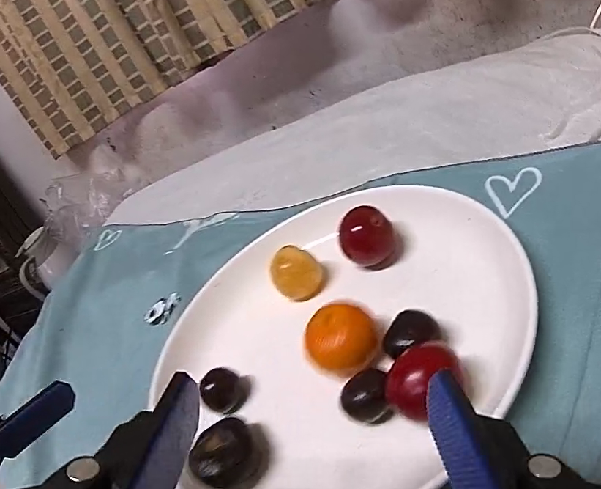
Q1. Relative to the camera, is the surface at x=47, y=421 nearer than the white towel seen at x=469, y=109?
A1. Yes

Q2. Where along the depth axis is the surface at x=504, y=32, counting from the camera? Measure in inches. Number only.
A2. 33.3

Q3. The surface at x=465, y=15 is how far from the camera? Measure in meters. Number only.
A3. 0.846

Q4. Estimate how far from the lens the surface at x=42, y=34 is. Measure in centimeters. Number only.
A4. 98.7

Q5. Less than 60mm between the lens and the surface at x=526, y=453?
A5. No

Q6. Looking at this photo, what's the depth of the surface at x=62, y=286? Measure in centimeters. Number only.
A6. 60.3

